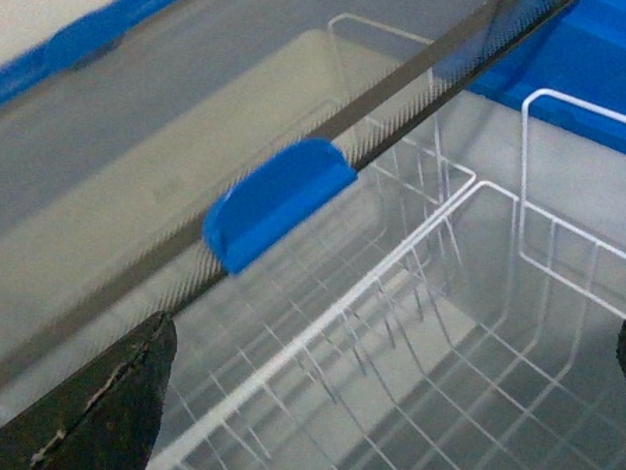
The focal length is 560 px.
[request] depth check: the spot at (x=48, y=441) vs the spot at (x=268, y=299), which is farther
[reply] the spot at (x=268, y=299)
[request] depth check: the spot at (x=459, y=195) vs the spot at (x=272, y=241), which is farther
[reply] the spot at (x=459, y=195)
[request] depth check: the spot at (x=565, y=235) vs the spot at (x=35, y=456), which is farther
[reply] the spot at (x=565, y=235)
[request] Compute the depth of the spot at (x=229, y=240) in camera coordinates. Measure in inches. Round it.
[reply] 10 inches
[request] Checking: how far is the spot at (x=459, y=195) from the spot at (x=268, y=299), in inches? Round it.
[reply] 11 inches
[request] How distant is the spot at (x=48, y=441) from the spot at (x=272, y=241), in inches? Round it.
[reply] 8 inches
